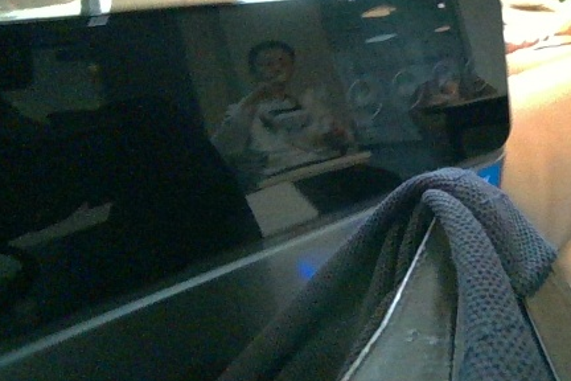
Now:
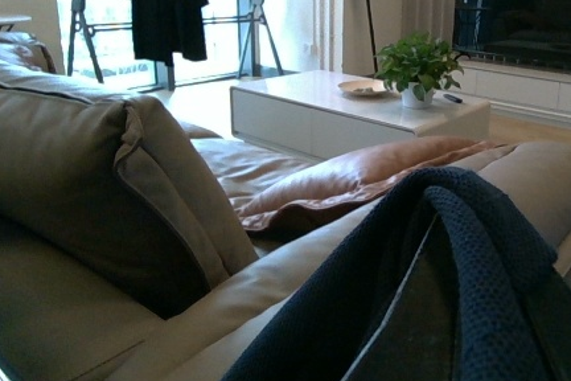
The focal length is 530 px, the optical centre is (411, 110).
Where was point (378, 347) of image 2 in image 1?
on the gripper
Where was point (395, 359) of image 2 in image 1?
on the gripper
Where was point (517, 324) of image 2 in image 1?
on the gripper
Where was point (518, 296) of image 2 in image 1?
on the gripper
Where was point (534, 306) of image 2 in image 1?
on the gripper
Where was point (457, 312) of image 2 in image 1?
on the gripper
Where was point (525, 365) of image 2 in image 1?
on the gripper
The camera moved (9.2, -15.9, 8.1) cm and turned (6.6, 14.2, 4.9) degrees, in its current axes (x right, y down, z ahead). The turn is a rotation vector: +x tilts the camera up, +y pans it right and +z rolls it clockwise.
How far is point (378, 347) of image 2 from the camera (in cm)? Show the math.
Match in image 1: it moves with the camera, so can't triangulate
Depth by eye ≈ 6.2 cm
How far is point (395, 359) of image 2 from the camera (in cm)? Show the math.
Match in image 1: it moves with the camera, so can't triangulate
Depth by eye ≈ 6.1 cm
